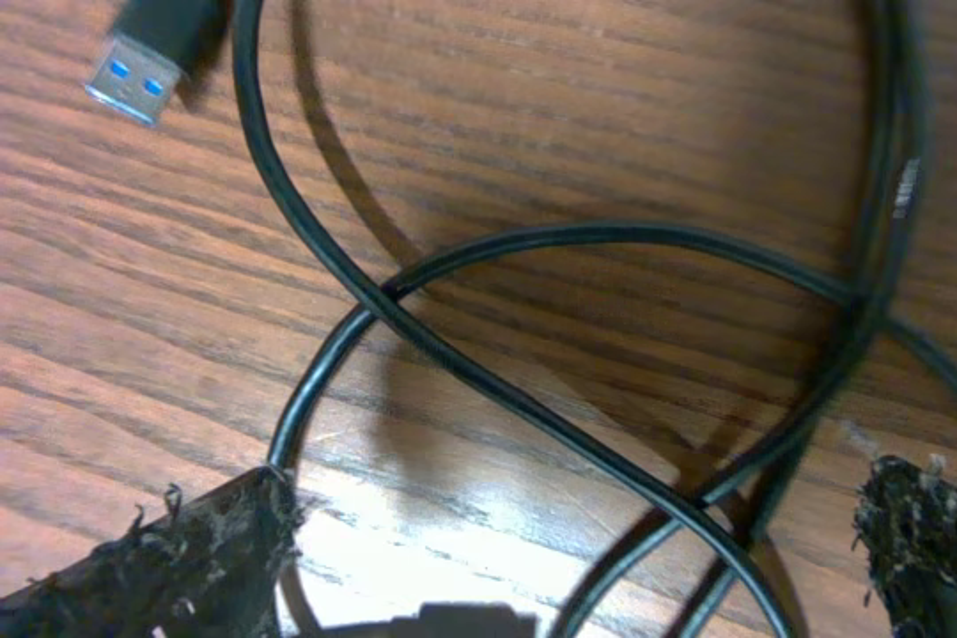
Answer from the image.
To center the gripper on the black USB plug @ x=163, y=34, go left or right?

It's left for the black USB plug @ x=163, y=34.

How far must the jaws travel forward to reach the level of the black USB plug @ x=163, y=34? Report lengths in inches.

Close to 2.4 in.

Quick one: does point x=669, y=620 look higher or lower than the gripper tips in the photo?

In the photo, point x=669, y=620 appears lower than the gripper tips.

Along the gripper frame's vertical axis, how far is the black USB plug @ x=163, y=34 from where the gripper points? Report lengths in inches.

You'd move 3.0 in up.

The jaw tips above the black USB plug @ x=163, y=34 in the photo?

No.

